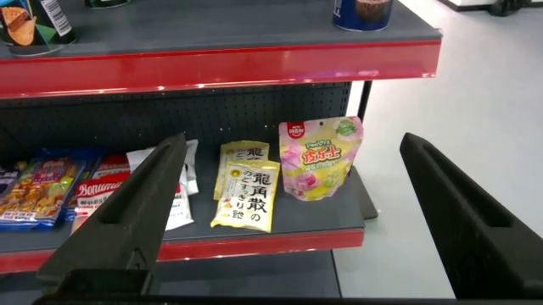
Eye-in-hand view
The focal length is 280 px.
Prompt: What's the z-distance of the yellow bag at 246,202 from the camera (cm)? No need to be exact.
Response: The yellow bag at 246,202 sits about 63 cm away.

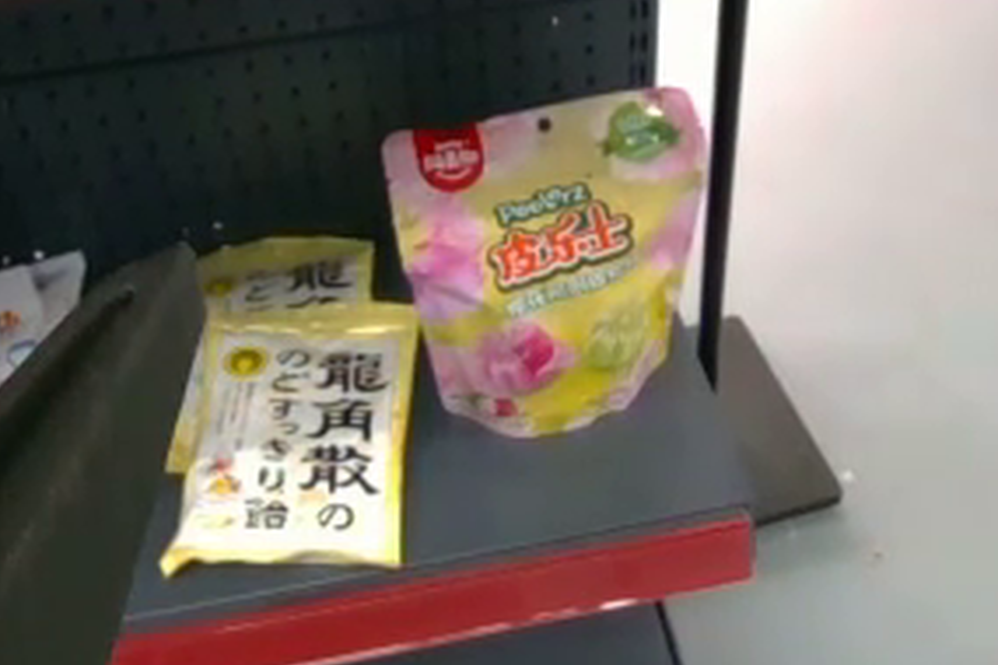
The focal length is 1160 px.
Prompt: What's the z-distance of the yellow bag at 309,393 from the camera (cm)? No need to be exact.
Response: The yellow bag at 309,393 sits about 70 cm away.

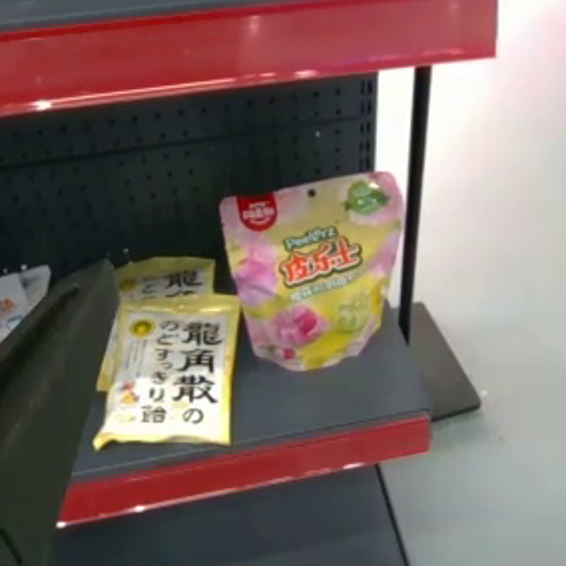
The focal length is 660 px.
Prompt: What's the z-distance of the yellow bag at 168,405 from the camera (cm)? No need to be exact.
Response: The yellow bag at 168,405 sits about 65 cm away.

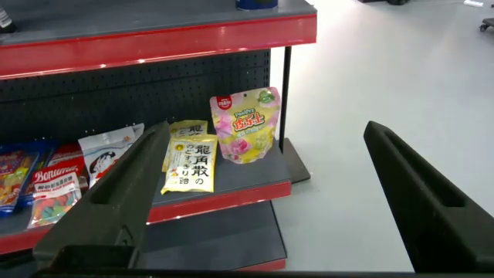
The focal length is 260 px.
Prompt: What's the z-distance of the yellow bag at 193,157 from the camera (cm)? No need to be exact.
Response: The yellow bag at 193,157 sits about 70 cm away.

